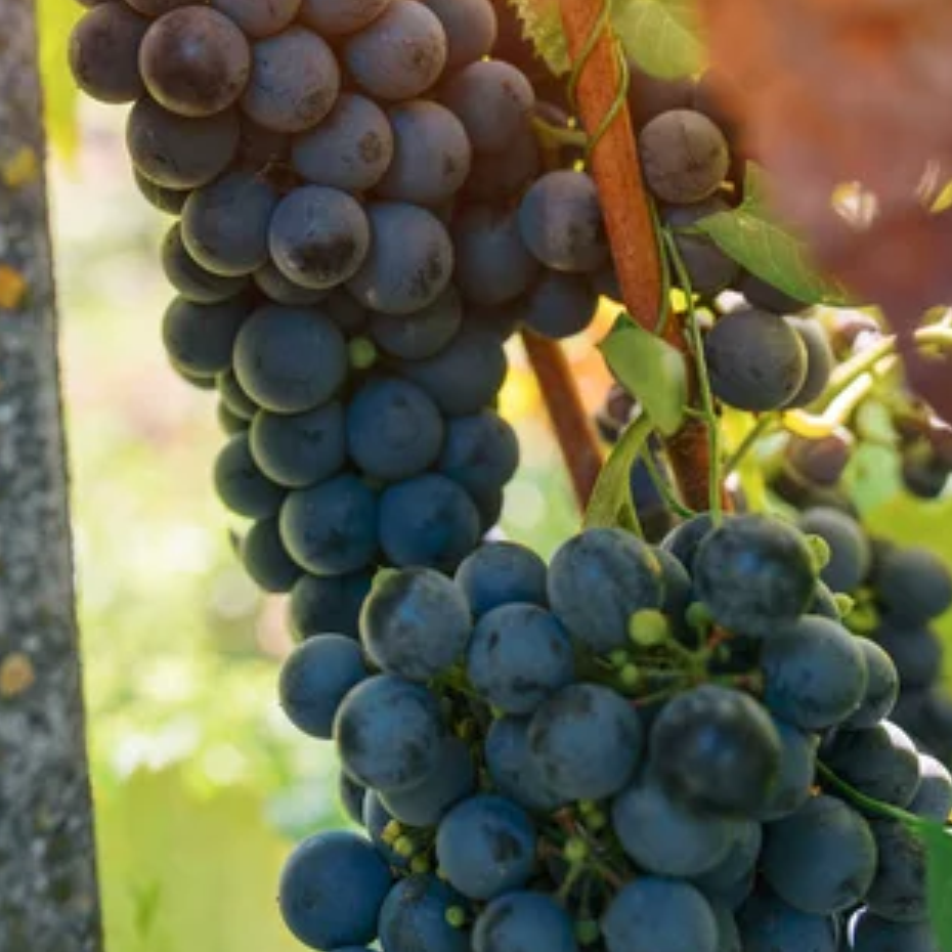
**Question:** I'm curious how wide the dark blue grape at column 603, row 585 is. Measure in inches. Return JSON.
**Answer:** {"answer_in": 0.6}

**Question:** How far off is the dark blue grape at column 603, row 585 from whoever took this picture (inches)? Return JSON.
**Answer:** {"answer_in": 14.1}

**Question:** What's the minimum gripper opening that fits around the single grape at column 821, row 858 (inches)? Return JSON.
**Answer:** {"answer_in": 0.6}

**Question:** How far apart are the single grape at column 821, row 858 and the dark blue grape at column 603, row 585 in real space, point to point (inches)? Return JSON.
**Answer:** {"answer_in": 2.1}

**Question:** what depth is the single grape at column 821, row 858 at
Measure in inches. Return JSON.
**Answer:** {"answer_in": 14.5}

